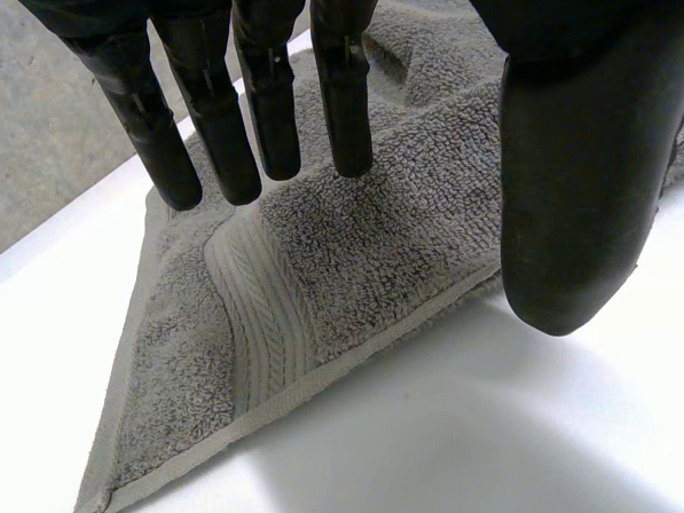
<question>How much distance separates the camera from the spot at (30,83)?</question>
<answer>I'd estimate 541 mm.</answer>
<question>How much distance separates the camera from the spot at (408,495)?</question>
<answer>I'd estimate 111 mm.</answer>
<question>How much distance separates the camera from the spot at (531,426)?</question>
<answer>I'd estimate 109 mm.</answer>
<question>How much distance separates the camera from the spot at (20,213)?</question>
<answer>I'd estimate 574 mm.</answer>
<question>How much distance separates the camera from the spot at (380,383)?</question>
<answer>I'd estimate 133 mm.</answer>
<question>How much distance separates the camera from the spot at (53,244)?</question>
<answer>I'd estimate 475 mm.</answer>
